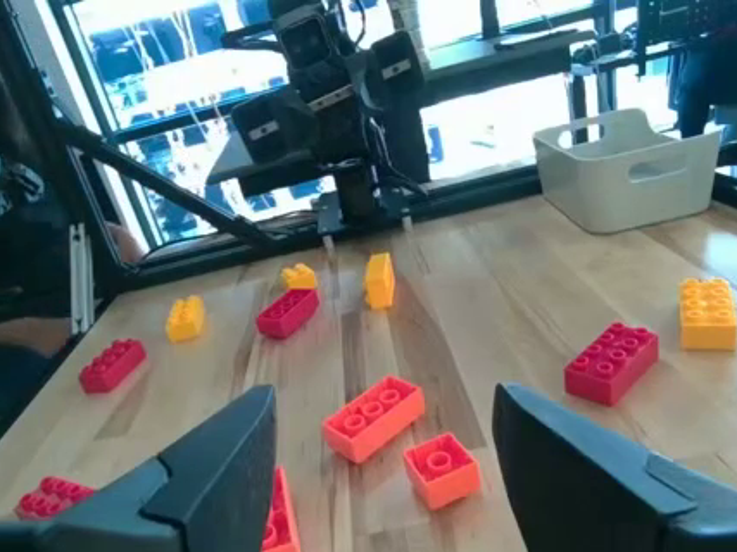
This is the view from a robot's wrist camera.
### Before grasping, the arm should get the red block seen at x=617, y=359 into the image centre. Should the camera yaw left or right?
Right

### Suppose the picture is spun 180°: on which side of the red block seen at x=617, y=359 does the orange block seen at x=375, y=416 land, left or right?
Right

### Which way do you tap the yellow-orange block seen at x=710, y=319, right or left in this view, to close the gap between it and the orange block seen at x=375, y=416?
Left

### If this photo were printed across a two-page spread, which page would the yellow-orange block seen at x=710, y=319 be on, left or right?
Right

